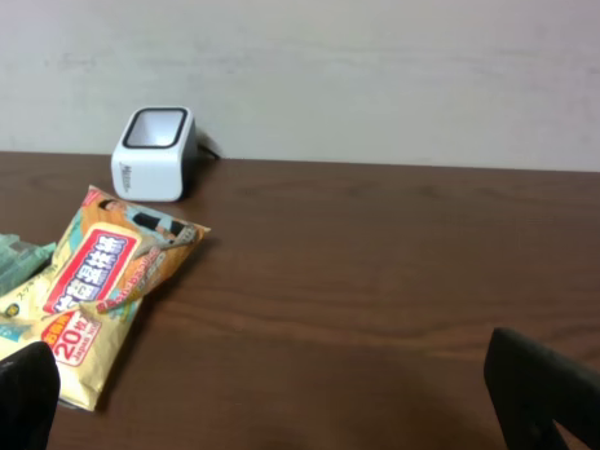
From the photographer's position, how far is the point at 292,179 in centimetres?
56.1

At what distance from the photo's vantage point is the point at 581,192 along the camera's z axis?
53.1 centimetres

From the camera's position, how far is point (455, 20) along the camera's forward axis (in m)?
0.499

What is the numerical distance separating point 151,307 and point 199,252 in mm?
84

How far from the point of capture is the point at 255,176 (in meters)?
0.569

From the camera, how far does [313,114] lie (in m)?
0.575

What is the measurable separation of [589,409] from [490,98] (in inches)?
21.28

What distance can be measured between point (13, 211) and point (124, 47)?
0.859 ft

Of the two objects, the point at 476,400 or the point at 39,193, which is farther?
the point at 39,193

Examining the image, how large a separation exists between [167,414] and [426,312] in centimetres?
21.1

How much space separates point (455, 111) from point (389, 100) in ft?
0.278

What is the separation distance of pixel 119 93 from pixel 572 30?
57.5 cm

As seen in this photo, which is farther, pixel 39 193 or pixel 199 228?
pixel 39 193

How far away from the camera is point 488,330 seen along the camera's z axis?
0.333m

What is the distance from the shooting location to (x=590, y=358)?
0.311 meters

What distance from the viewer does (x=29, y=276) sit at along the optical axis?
0.361 m

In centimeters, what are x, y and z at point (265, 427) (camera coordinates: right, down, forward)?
(-2.2, 12.5, 25.9)

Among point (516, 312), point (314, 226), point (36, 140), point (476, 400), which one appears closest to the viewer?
point (476, 400)

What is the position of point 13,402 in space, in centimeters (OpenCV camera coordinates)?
(-5.3, 3.3, 7.3)

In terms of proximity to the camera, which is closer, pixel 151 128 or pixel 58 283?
pixel 58 283

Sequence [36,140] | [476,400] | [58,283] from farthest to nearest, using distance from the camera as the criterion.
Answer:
[36,140] → [58,283] → [476,400]

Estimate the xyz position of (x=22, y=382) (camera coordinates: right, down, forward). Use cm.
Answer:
(-5.3, 3.0, 7.6)

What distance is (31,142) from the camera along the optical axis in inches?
25.36
